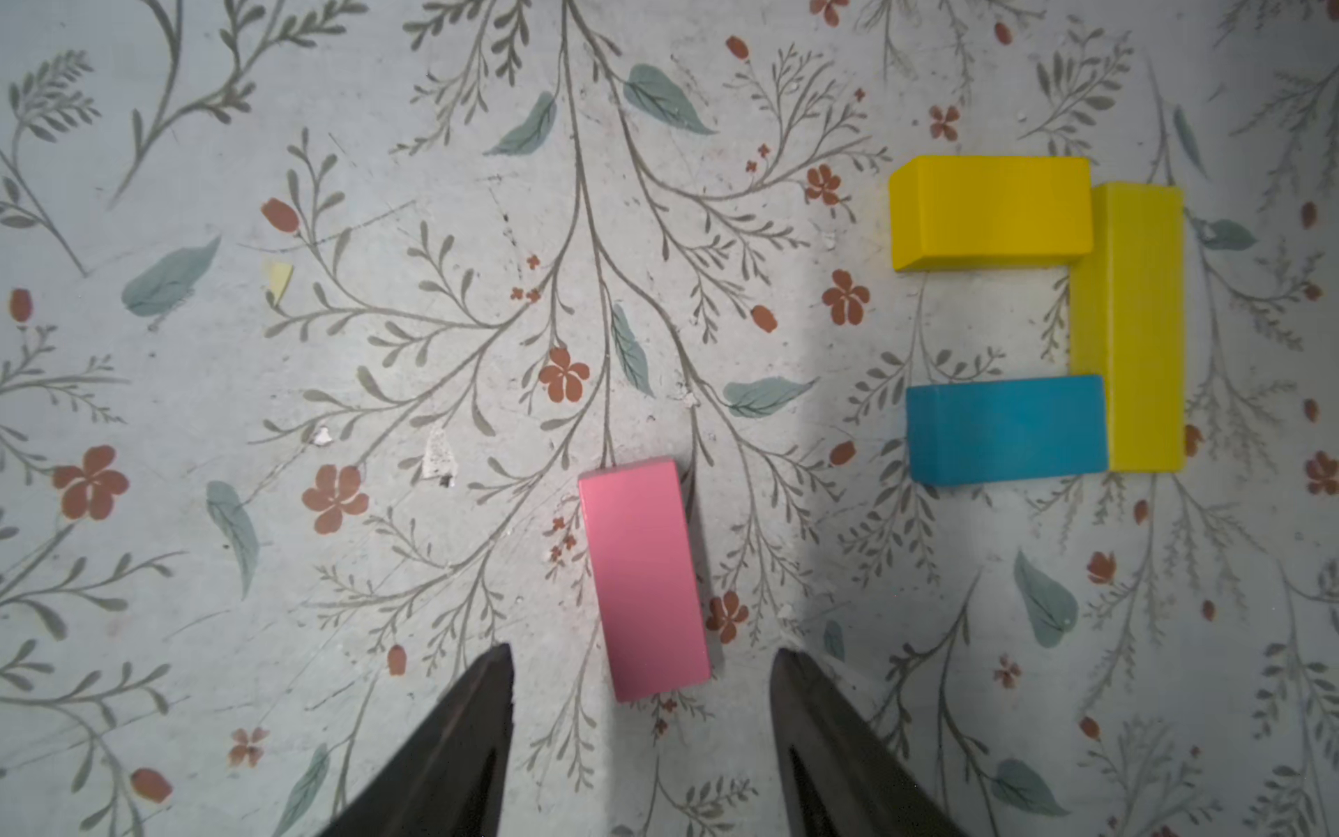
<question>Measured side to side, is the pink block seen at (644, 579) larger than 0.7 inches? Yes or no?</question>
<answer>Yes</answer>
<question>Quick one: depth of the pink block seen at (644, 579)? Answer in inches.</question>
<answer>About 5 inches</answer>
